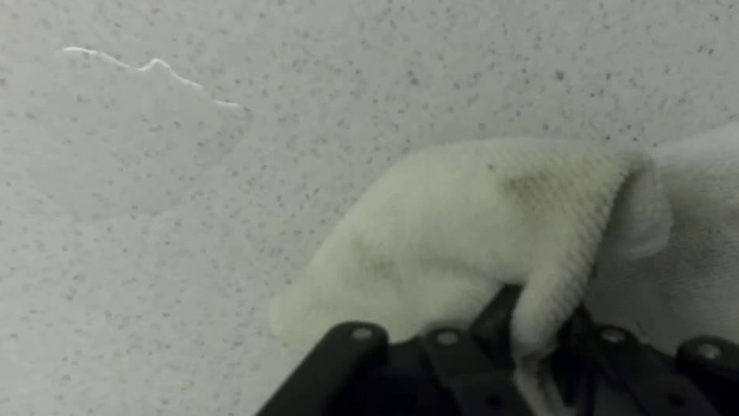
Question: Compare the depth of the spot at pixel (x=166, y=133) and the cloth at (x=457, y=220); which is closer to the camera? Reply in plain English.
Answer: Looking at the spot at pixel (x=166, y=133) and the cloth at (x=457, y=220), the camera sits closer to the cloth at (x=457, y=220).

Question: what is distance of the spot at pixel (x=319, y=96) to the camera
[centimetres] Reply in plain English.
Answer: In camera coordinates, the spot at pixel (x=319, y=96) has a depth of 20.1 cm.

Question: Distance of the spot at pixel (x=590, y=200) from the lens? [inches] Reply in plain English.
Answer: From the lens, the spot at pixel (x=590, y=200) is about 5.6 in away.

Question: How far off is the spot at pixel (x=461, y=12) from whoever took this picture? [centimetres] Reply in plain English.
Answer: Relative to the camera, the spot at pixel (x=461, y=12) sits at a depth of 18.8 cm.

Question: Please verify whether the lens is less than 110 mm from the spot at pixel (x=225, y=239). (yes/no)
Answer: no

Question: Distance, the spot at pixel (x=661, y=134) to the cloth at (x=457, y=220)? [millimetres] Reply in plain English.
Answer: Between the spot at pixel (x=661, y=134) and the cloth at (x=457, y=220), the distance is 87 mm.

